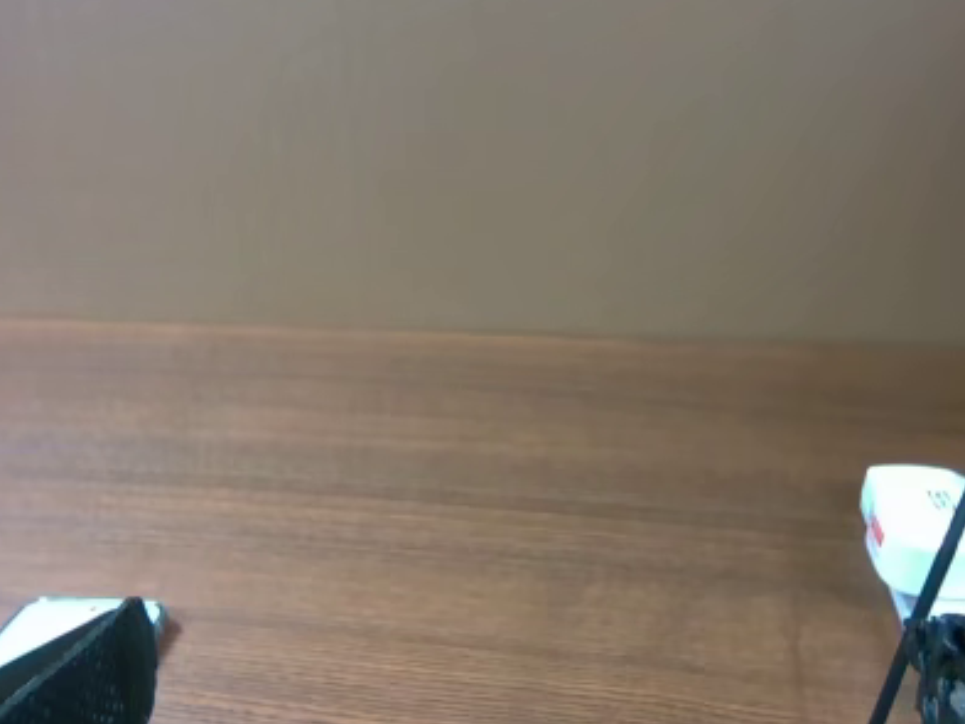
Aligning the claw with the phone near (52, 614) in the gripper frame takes 0.220 m to the left and 0.180 m down.
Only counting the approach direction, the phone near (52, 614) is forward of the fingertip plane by 0.201 m.
